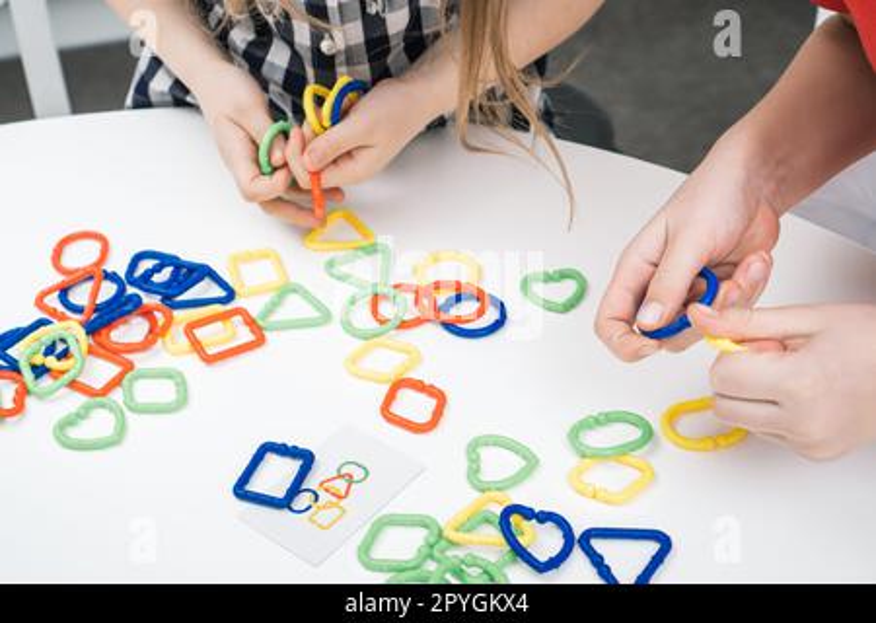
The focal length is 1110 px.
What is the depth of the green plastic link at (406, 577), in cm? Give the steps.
Opposite edges: (388, 578), (431, 576)
Actual span ≈ 2.7 cm
Apparent span = √((431 − 388)² + (578 − 576)²) = 43 px
Distance from the camera = focal length × actual span ÷ apparent span = 1110 × 2.7 ÷ 43 = 69.7 cm
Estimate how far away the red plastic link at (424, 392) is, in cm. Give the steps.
Opposite edges: (385, 393), (443, 417)
Actual span ≈ 4.6 cm
Apparent span = √((443 − 385)² + (417 − 393)²) = 63 px
Distance from the camera = focal length × actual span ÷ apparent span = 1110 × 4.6 ÷ 63 = 81.0 cm
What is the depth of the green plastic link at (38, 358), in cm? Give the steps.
Opposite edges: (51, 325), (51, 395)
Actual span ≈ 5.2 cm
Apparent span = 395 − 325 = 70 px
Distance from the camera = focal length × actual span ÷ apparent span = 1110 × 5.2 ÷ 70 = 82.5 cm
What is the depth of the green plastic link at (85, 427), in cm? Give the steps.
Opposite edges: (53, 427), (126, 427)
Actual span ≈ 5.2 cm
Apparent span = 126 − 53 = 73 px
Distance from the camera = focal length × actual span ÷ apparent span = 1110 × 5.2 ÷ 73 = 79.1 cm
